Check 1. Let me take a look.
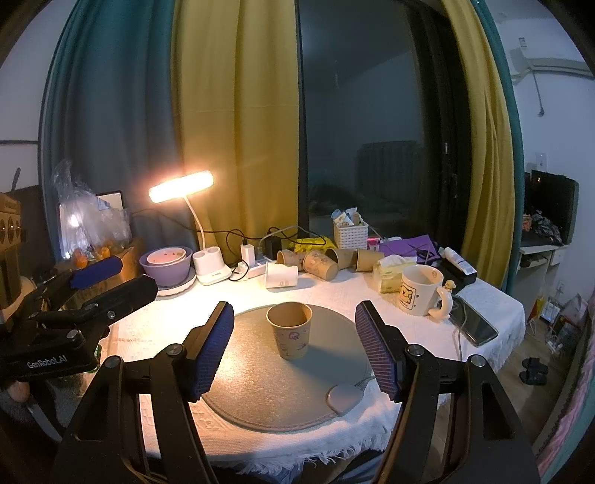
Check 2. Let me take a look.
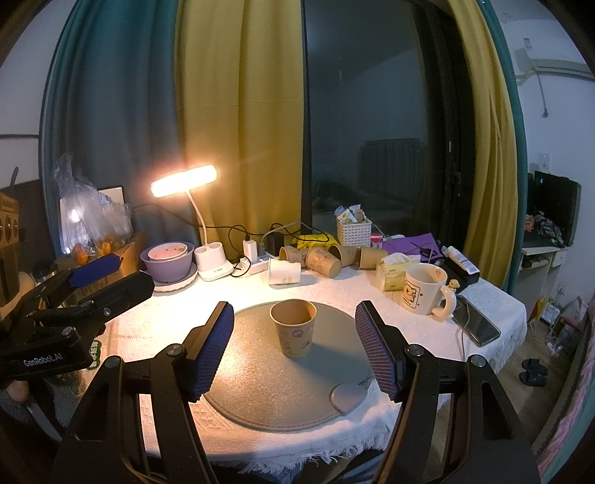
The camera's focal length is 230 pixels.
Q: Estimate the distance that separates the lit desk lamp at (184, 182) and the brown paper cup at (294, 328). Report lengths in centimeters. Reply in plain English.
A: The distance is about 38.8 cm.
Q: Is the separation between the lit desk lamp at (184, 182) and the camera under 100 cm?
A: Yes.
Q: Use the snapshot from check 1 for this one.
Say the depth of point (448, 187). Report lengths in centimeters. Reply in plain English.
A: Its depth is about 98.3 cm.
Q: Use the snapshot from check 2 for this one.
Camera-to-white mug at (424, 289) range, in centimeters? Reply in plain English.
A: Depth: 41.0 cm.
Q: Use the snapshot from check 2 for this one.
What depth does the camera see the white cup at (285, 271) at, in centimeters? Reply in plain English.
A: Roughly 57.7 cm.
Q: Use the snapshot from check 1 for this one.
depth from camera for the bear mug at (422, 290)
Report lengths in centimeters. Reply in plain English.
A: The bear mug at (422, 290) sits about 41.3 cm away.
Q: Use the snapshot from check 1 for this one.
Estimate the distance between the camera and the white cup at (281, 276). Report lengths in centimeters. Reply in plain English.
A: 58.2 cm from the camera.
